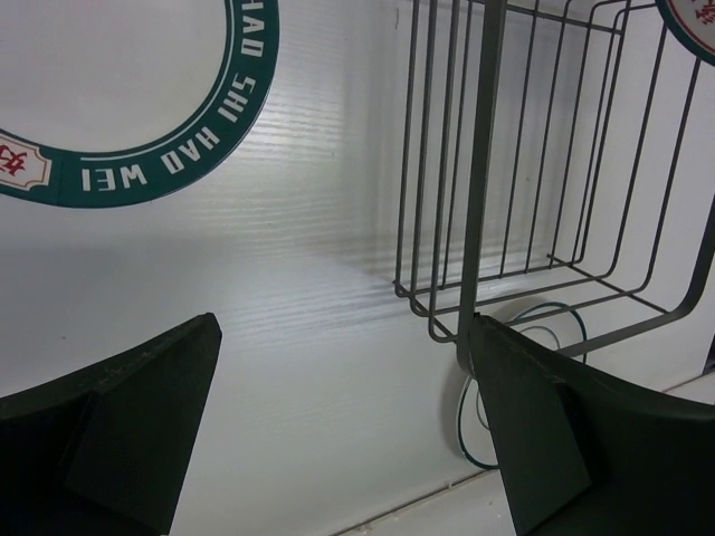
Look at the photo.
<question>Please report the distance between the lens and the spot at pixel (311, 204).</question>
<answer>The image puts the spot at pixel (311, 204) at a depth of 27.9 cm.</answer>
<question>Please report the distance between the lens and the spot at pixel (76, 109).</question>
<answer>The image puts the spot at pixel (76, 109) at a depth of 20.4 cm.</answer>
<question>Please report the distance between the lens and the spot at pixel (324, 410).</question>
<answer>The image puts the spot at pixel (324, 410) at a depth of 33.1 cm.</answer>
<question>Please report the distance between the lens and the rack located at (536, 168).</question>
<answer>The image puts the rack located at (536, 168) at a depth of 36.8 cm.</answer>
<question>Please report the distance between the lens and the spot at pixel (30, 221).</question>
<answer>The image puts the spot at pixel (30, 221) at a depth of 20.8 cm.</answer>
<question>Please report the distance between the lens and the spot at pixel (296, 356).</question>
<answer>The image puts the spot at pixel (296, 356) at a depth of 30.5 cm.</answer>
